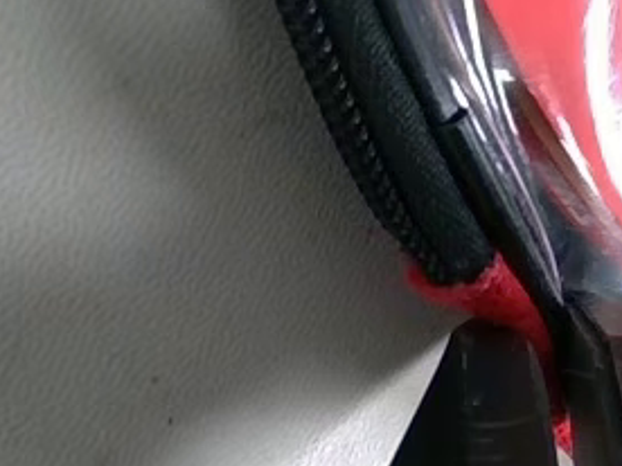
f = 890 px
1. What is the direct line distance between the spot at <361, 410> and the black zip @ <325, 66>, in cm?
5.4 cm
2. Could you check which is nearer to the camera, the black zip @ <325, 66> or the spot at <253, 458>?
The black zip @ <325, 66>
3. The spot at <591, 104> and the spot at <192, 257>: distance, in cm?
4.7 cm
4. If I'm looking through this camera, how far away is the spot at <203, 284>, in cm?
10.0 cm
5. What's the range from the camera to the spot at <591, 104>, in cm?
9.5 cm
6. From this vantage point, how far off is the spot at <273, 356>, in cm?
10.6 cm
